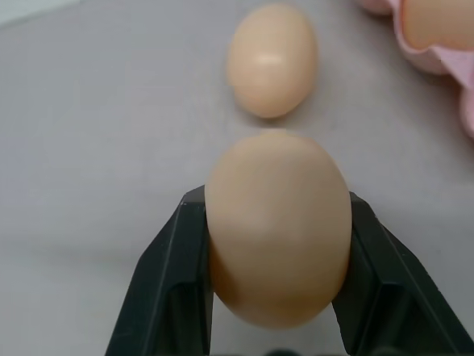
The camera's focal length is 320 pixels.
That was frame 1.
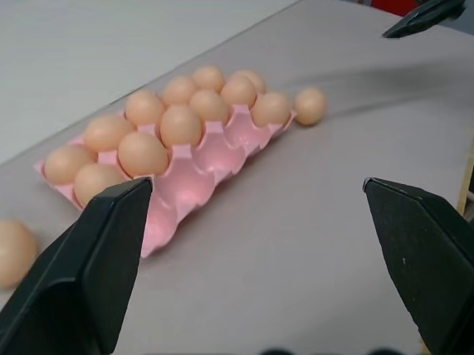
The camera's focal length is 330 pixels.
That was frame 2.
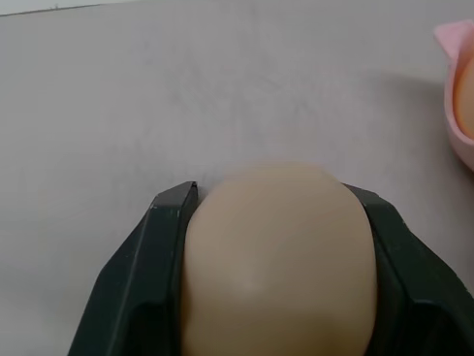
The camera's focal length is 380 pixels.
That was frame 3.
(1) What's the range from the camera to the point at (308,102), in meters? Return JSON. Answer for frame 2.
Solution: {"value_m": 0.360}
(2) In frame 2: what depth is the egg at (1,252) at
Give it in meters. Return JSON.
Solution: {"value_m": 0.204}
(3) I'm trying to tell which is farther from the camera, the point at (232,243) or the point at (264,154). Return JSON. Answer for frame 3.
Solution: {"value": "point at (264,154)"}
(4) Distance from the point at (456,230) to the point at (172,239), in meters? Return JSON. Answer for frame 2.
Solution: {"value_m": 0.210}
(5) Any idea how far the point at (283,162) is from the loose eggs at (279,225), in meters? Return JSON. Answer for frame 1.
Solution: {"value_m": 0.014}
